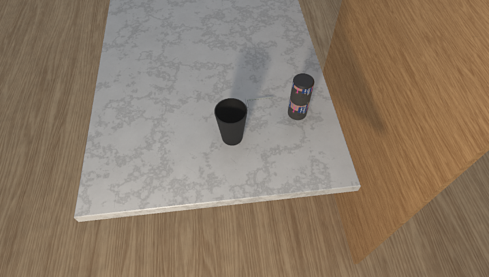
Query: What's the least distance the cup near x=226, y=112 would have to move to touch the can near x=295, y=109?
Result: About 12.8 cm.
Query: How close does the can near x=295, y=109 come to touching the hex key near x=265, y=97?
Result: About 5.7 cm.
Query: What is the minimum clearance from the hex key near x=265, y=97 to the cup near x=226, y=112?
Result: About 7.7 cm.
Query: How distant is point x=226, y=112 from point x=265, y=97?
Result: About 15.9 cm.
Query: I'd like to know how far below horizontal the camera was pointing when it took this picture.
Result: About 57°.
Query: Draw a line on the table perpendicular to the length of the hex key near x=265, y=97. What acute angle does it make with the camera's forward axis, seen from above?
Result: About 8°.
